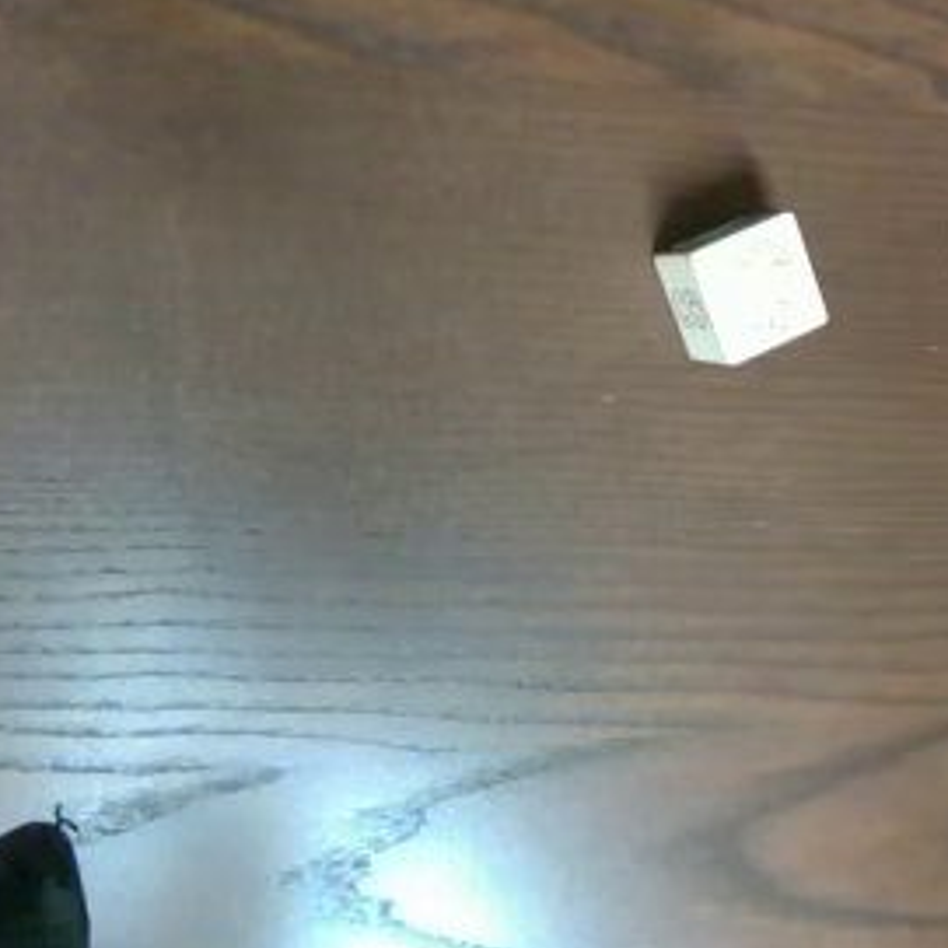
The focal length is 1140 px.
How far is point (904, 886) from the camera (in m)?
0.363
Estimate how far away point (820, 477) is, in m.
0.331
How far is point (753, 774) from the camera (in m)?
0.341
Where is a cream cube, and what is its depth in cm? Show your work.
Location: (732, 274)
Endpoints: (718, 228), (767, 348)
Apparent size = √((767 − 718)² + (348 − 228)²) = 130 px
True size ≈ 3.2 cm
Distance from the camera = focal length × true size ÷ apparent size = 1140 × 3.2 ÷ 130 = 28.1 cm
